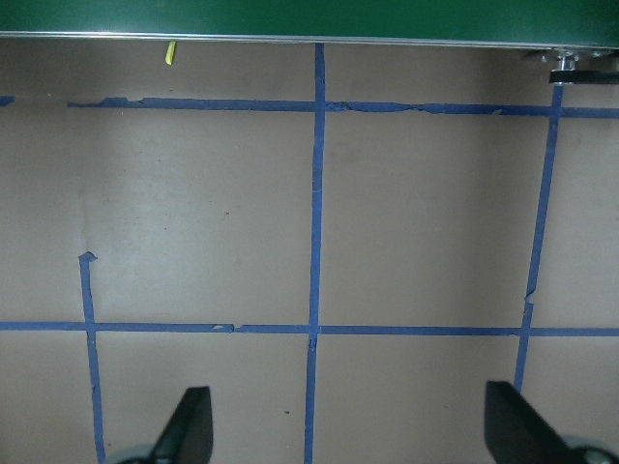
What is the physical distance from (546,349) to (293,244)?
315mm

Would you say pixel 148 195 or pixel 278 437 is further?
pixel 278 437

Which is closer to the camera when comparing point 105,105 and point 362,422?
point 105,105

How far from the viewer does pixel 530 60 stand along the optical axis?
1.445 ft

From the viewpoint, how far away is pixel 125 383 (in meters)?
0.51

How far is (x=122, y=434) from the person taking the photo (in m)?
0.53

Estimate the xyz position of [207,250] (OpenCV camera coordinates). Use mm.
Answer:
(-114, 21, 480)

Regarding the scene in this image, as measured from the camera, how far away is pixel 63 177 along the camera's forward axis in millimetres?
460

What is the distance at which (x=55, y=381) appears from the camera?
51.0cm

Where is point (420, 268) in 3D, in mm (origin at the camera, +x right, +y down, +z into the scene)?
(116, 40, 488)

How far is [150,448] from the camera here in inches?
20.93

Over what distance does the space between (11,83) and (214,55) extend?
0.666 feet

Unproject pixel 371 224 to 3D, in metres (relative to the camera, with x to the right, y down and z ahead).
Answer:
(0.062, -0.007, 0.477)

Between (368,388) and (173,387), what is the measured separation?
0.22m

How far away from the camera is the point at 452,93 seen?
1.471 ft

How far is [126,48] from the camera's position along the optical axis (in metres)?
0.43

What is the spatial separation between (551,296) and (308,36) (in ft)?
1.25

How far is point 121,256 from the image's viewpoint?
479mm

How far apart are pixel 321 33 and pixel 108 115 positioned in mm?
232

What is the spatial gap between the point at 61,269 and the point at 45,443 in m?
0.22
